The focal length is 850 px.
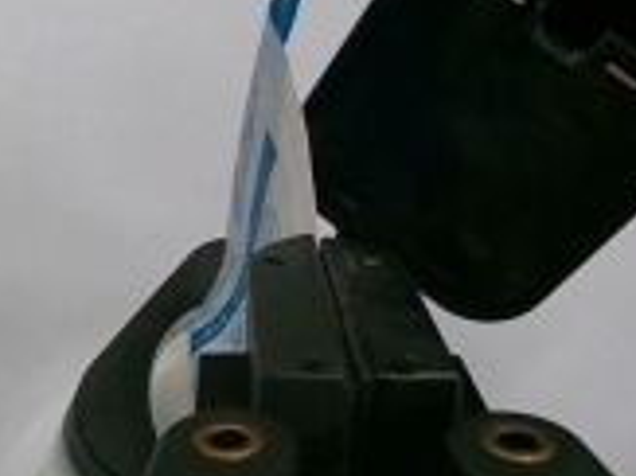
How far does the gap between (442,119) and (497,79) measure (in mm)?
15

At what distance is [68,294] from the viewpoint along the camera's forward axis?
10.79 inches

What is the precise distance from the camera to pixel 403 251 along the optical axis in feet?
0.703

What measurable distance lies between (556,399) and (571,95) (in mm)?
187

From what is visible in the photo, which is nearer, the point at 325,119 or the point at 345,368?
the point at 345,368

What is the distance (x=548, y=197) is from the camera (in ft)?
0.638

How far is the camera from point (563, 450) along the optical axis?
76mm

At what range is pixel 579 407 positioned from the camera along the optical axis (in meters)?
0.343

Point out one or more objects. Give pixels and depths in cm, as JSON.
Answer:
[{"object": "lid", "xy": [485, 122], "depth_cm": 19.3}, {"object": "white container", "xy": [95, 458], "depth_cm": 16.5}]

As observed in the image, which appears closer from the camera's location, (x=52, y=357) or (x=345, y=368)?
(x=345, y=368)

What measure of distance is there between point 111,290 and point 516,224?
0.144 metres

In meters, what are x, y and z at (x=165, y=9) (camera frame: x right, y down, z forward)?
(-0.068, -0.100, 0.374)

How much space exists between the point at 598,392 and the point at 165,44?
9.07 inches

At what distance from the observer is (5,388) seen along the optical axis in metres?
0.247

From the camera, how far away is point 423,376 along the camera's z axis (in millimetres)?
84

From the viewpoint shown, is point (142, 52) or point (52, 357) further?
point (142, 52)

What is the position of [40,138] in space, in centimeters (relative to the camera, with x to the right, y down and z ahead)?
(-10.3, -3.7, 30.6)

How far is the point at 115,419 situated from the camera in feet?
0.561
